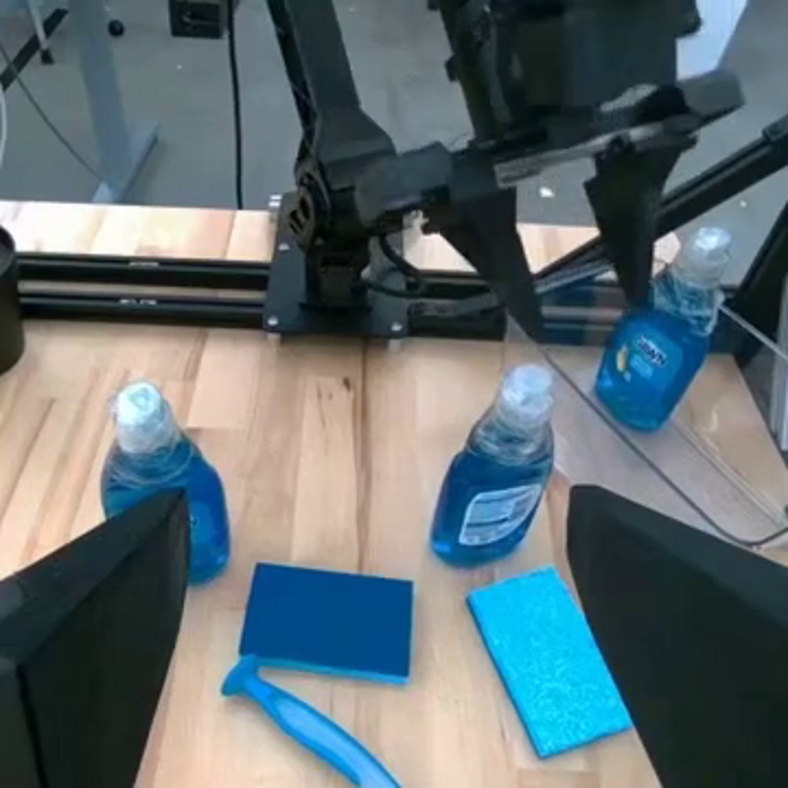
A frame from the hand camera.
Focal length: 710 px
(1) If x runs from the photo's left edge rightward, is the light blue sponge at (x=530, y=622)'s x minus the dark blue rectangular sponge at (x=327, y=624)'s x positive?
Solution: Yes
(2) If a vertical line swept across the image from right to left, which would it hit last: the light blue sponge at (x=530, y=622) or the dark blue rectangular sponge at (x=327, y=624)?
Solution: The dark blue rectangular sponge
